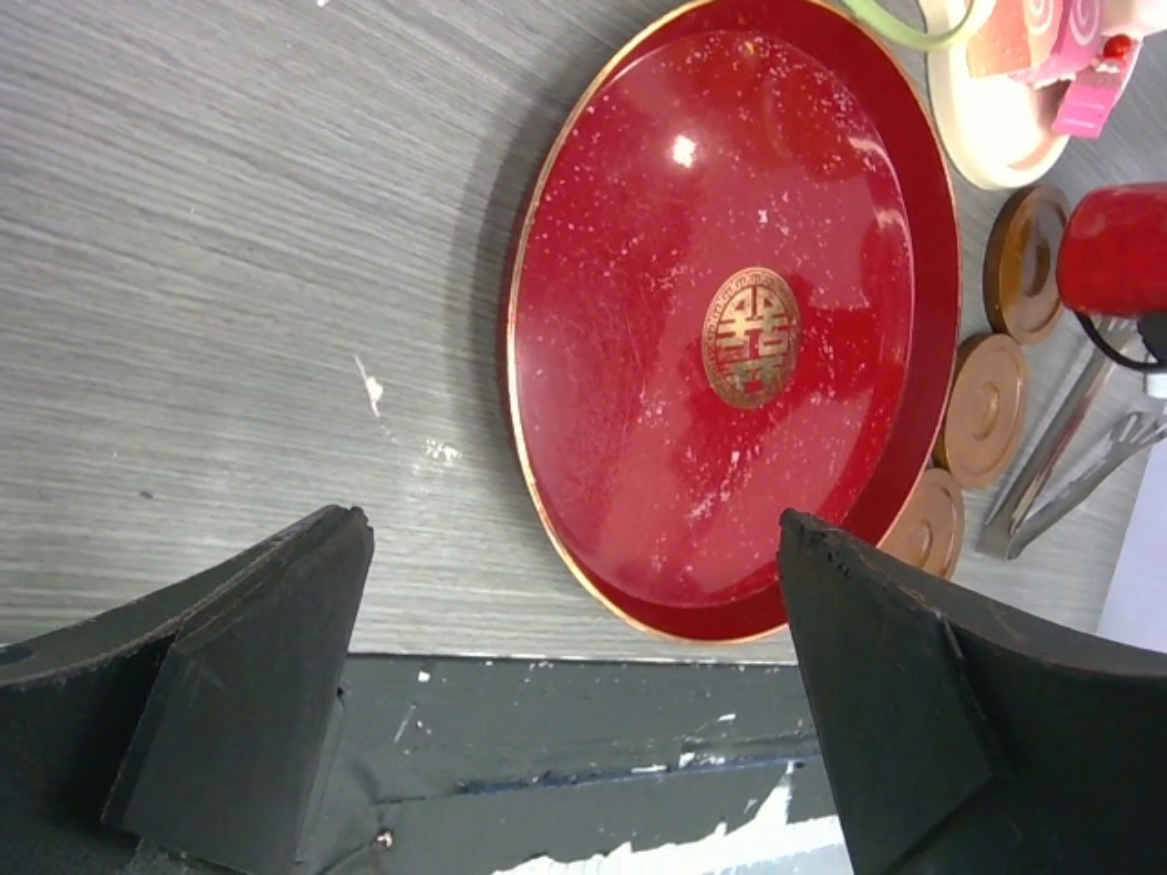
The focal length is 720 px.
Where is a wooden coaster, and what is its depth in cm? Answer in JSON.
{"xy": [1023, 305], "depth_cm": 49.4}
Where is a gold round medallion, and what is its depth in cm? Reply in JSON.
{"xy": [752, 336], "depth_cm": 35.8}
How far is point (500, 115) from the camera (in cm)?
26.8
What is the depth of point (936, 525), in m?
0.482
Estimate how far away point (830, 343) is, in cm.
39.3
